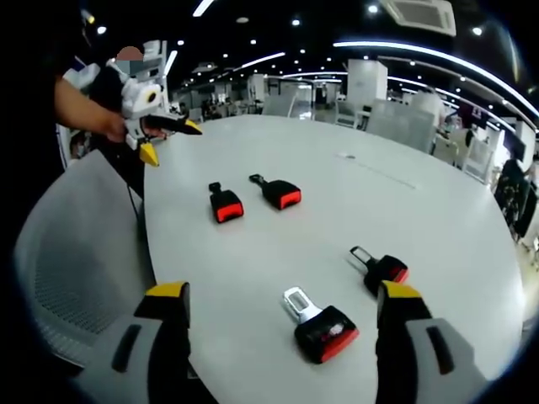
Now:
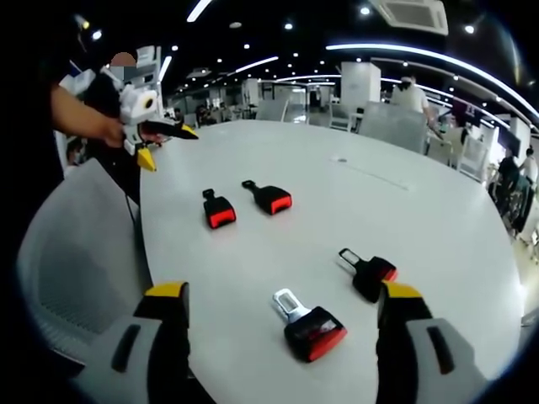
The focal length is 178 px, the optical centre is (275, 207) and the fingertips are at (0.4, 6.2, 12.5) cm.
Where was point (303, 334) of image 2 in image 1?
[315, 335]
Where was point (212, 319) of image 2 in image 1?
[217, 318]
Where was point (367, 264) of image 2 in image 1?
[378, 263]
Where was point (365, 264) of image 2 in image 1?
[376, 263]
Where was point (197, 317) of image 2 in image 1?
[198, 317]
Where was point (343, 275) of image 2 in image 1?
[354, 274]
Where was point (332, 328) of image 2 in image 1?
[345, 329]
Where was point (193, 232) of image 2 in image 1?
[198, 226]
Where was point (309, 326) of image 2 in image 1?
[321, 326]
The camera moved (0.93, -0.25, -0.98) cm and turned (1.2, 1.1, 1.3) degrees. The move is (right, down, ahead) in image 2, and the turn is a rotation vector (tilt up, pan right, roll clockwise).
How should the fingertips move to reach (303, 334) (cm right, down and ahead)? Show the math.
Same point in image 1: (315, 335)
Lens distortion: too large to triangulate
Depth ≈ 13.0 cm
Right of the camera ≈ 2.6 cm
Down from the camera ≈ 11.6 cm
From the fingertips = (right, down, depth) − fingertips = (2.6, 11.6, 13.0) − (0.4, 6.2, 12.5) = (2.2, 5.4, 0.5) cm
Between the fingers? no
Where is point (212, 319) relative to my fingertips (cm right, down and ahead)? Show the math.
Same point in image 1: (217, 318)
Lens distortion: too large to triangulate
Depth ≈ 16.5 cm
Right of the camera ≈ -7.1 cm
Down from the camera ≈ 12.8 cm
From the fingertips = (right, down, depth) − fingertips = (-7.1, 12.8, 16.5) − (0.4, 6.2, 12.5) = (-7.5, 6.6, 4.0) cm
Between the fingers? no
